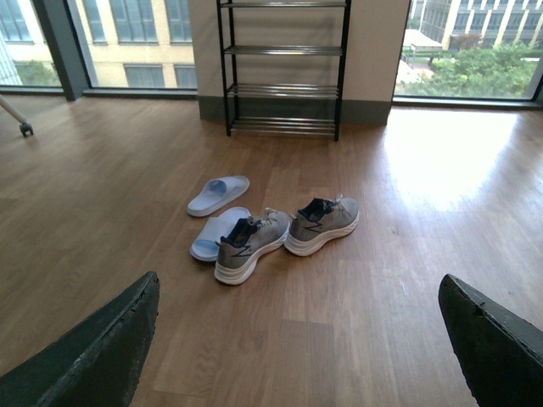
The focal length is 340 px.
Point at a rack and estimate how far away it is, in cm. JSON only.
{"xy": [236, 91], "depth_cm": 158.2}
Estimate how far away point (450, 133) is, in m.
1.584
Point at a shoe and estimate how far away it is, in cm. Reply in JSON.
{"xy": [325, 220], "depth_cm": 86.4}
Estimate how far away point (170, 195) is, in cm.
111.9
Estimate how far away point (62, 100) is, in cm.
204.0
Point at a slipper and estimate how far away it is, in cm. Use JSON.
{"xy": [219, 191], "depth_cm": 107.0}
